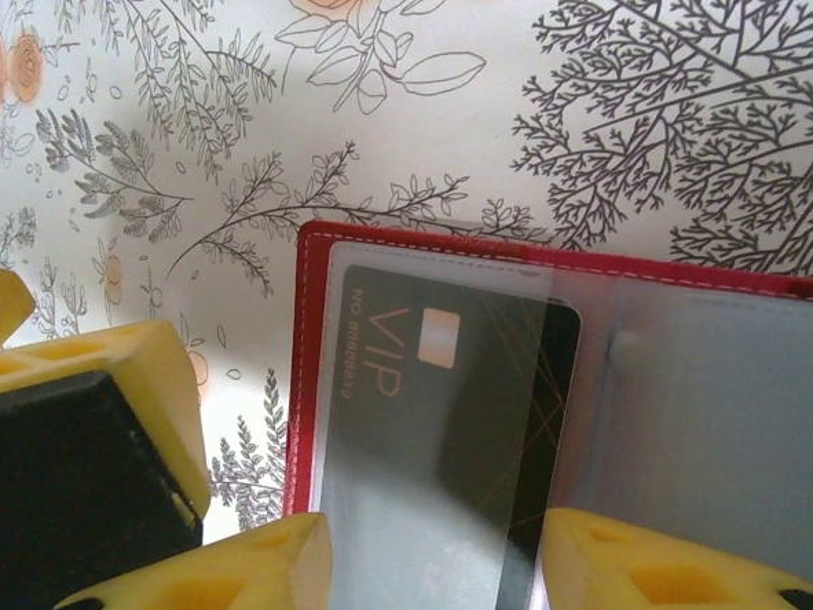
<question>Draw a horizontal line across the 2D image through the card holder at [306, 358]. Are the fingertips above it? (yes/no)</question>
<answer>no</answer>
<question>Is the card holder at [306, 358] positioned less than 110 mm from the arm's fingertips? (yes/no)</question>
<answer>yes</answer>
